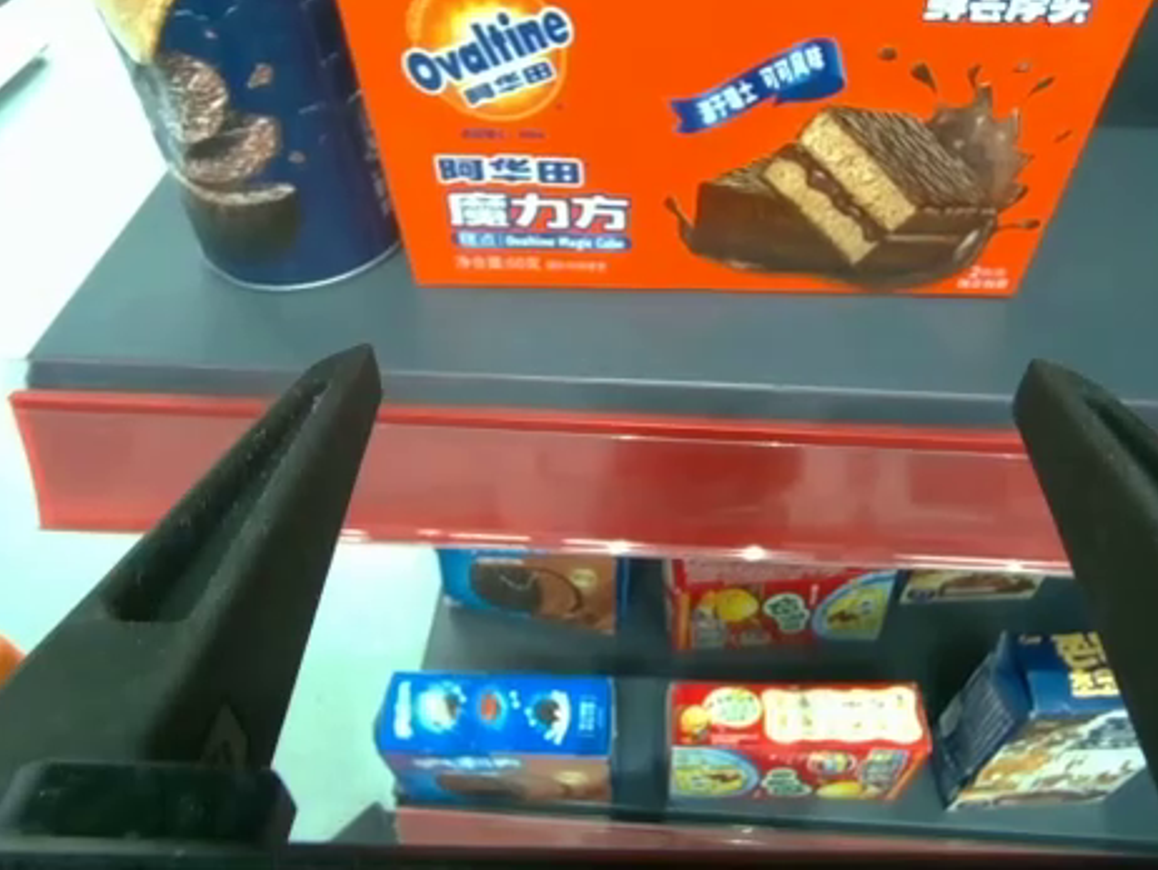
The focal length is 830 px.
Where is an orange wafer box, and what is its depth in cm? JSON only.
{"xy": [695, 129], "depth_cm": 20.5}
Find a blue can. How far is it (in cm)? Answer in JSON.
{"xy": [226, 31], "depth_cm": 19.1}
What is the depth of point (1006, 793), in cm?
50.9
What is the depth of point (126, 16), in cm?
19.3
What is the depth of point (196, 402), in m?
0.224
